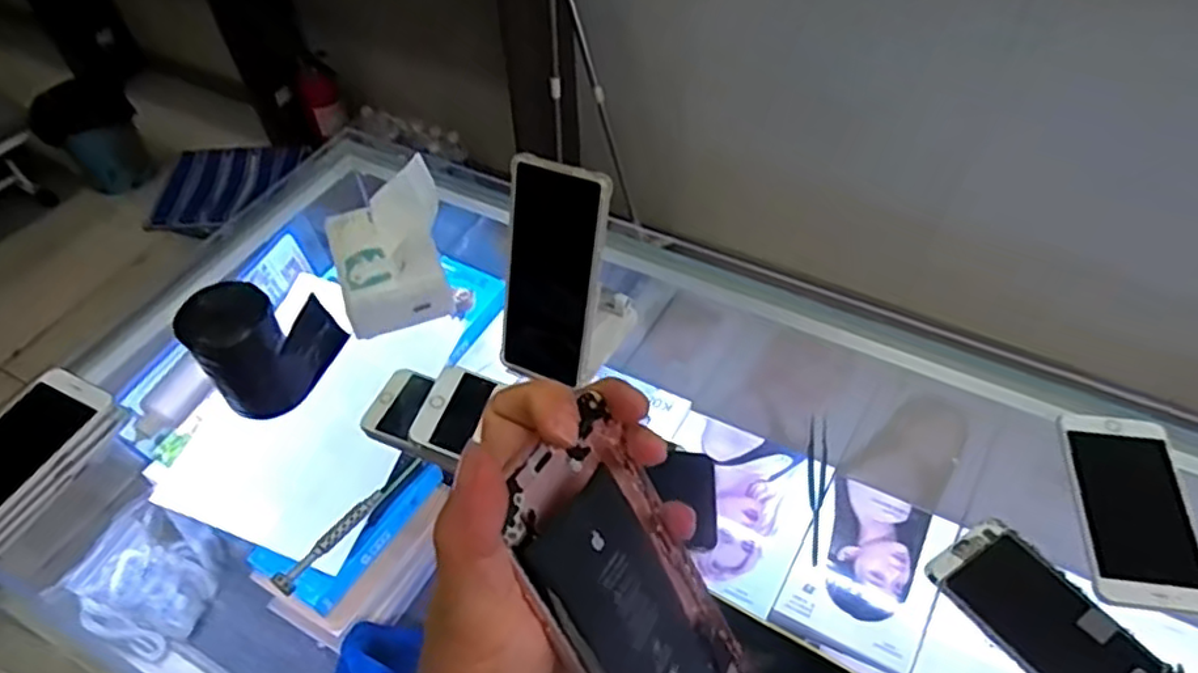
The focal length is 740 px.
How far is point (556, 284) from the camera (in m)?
0.555
